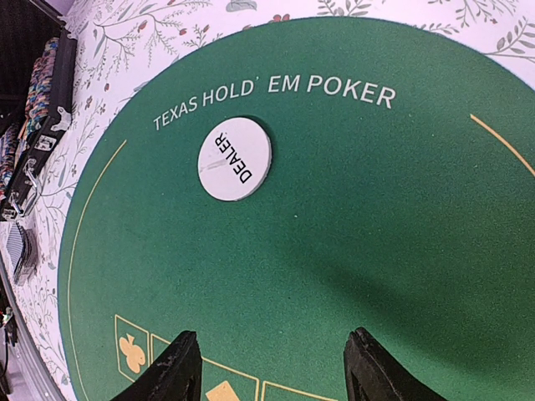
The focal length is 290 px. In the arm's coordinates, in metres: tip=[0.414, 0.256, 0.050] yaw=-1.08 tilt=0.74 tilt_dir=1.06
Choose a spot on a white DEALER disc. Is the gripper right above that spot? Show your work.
White DEALER disc: at (235, 156)
Where the gripper would land: (308, 319)
Offset right in the image ≈ -0.038 m
Offset up in the image ≈ 0.085 m
Image right, in the arm's axes = (cos(yaw), sin(yaw)) = (cos(-1.08), sin(-1.08)) = (0.471, -0.882)
Image up, in the arm's axes = (-sin(yaw), cos(yaw)) = (0.882, 0.471)
Move = offset right * image right + offset up * image up = -0.038 * (0.471, -0.882) + 0.085 * (0.882, 0.471) = (0.057, 0.074) m
Goal = tip + move = (0.414, 0.256) + (0.057, 0.074) = (0.471, 0.330) m
Length of the move = sqrt(0.057^2 + 0.074^2) = 0.093 m
Lined up (within 0.02 m)? 0.093 >= 0.02, so no
